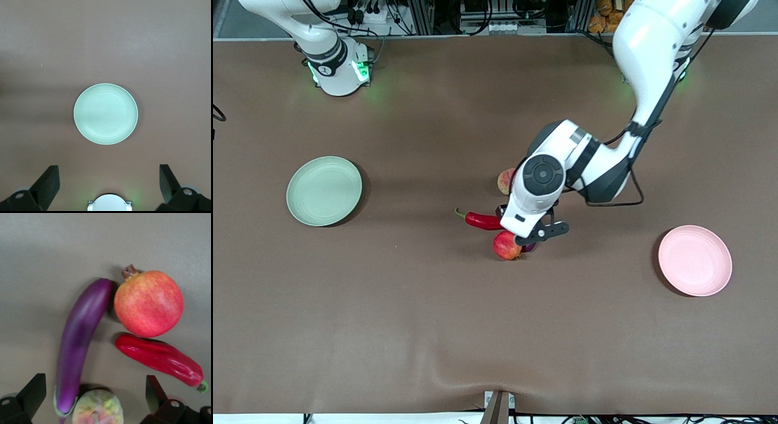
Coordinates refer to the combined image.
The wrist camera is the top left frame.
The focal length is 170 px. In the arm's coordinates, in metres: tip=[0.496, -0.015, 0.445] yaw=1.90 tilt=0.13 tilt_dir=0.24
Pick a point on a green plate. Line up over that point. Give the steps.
Green plate: at (106, 114)
Spot straight below the gripper: (117, 93)
Offset right in the picture ≈ -0.041 m
Offset up in the picture ≈ -0.077 m
Picture right, in the arm's axes = (cos(yaw), sin(yaw)) = (cos(1.90), sin(1.90)) = (-0.323, 0.946)
Picture up, in the arm's axes = (-sin(yaw), cos(yaw)) = (-0.946, -0.323)
Move = offset right × picture right + offset up × picture up = -0.041 × (-0.323, 0.946) + (-0.077) × (-0.946, -0.323) = (0.086, -0.014) m
New position = tip + move = (0.496, -0.015) + (0.086, -0.014) = (0.582, -0.029) m
Length of the move = √(0.086² + (-0.014)²) = 0.087 m
Lined up to begin with (within 0.02 m)? 0.087 ≥ 0.02, so no
